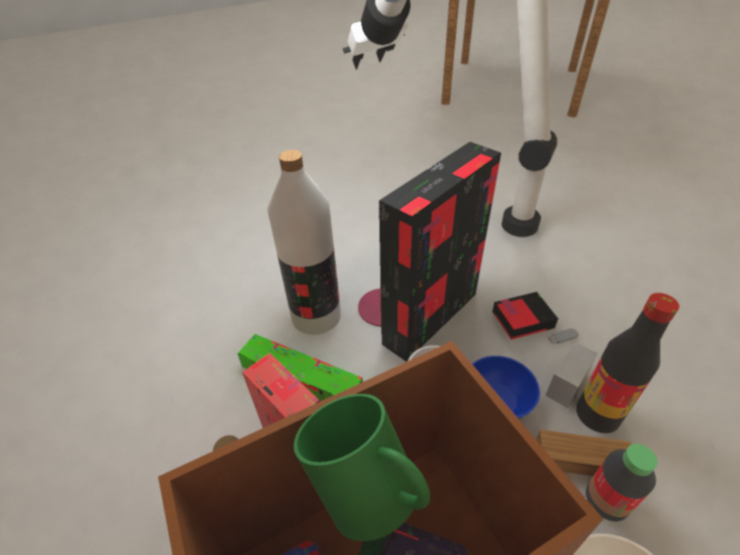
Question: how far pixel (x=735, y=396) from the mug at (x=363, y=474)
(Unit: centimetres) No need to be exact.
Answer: Straight line: 62 centimetres.

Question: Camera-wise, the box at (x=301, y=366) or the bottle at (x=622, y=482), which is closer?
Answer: It looks like the bottle is nearer.

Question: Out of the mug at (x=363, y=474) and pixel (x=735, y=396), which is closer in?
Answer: I'd say the mug at (x=363, y=474).

